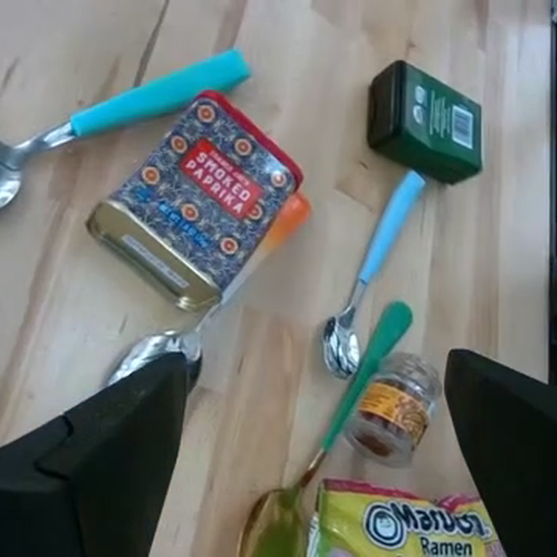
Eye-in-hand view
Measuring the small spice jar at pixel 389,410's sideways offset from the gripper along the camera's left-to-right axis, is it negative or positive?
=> Positive
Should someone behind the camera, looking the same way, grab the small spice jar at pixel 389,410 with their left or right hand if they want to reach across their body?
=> Left
